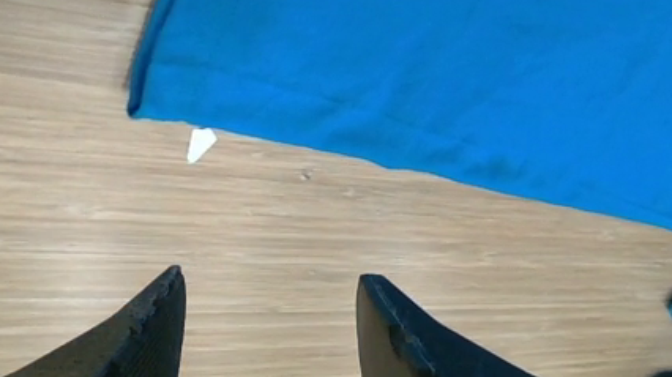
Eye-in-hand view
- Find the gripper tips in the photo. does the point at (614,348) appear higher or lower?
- lower
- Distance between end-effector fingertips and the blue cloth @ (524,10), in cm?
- 14.8 centimeters
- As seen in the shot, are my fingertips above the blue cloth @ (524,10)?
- no
